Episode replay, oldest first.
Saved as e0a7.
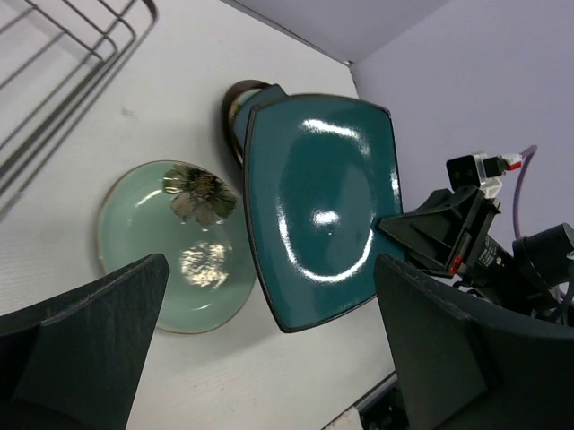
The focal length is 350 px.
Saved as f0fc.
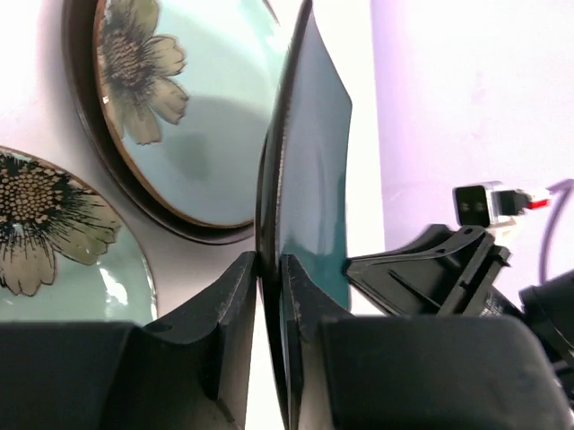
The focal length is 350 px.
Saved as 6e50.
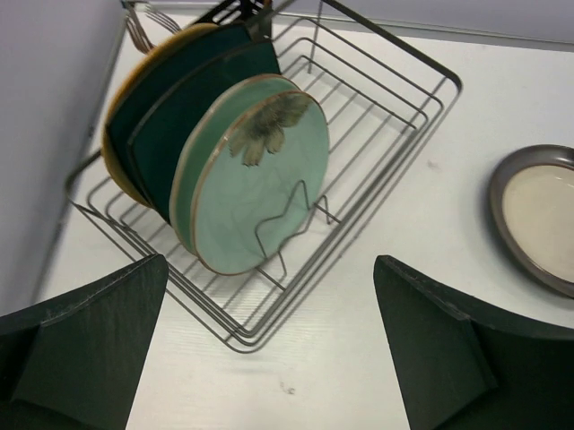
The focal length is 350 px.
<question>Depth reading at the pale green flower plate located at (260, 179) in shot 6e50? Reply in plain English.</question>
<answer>Looking through the camera, the pale green flower plate located at (260, 179) in shot 6e50 is about 330 millimeters away.</answer>
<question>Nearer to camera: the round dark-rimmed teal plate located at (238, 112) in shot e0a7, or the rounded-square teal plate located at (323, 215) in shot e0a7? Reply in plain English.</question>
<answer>Checking the round dark-rimmed teal plate located at (238, 112) in shot e0a7 against the rounded-square teal plate located at (323, 215) in shot e0a7, the one with less depth is the rounded-square teal plate.</answer>
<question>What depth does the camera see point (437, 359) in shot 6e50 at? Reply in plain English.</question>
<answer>Point (437, 359) in shot 6e50 has a depth from the camera of 88 millimeters.</answer>
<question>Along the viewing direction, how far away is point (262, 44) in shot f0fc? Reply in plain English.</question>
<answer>The range from the camera to point (262, 44) in shot f0fc is 303 millimeters.</answer>
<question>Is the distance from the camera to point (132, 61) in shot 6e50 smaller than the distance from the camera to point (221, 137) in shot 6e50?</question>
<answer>no</answer>
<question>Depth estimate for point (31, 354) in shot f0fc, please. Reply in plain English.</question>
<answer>The depth of point (31, 354) in shot f0fc is 32 millimeters.</answer>
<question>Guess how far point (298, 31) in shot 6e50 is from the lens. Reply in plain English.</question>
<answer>Point (298, 31) in shot 6e50 is at a depth of 578 millimeters.</answer>
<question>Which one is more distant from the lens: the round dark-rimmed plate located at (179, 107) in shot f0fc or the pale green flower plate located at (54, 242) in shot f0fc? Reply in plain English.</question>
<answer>Comparing the pale green flower plate located at (54, 242) in shot f0fc and the round dark-rimmed plate located at (179, 107) in shot f0fc, the more distant object is the round dark-rimmed plate.</answer>
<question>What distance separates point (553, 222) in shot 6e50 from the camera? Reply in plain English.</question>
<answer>The depth at point (553, 222) in shot 6e50 is 468 millimeters.</answer>
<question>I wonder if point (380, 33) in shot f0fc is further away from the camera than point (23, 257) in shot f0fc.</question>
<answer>yes</answer>
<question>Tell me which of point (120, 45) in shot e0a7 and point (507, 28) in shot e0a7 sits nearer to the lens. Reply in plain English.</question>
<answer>When point (120, 45) in shot e0a7 and point (507, 28) in shot e0a7 are compared by distance to the camera, the closer is point (120, 45) in shot e0a7.</answer>
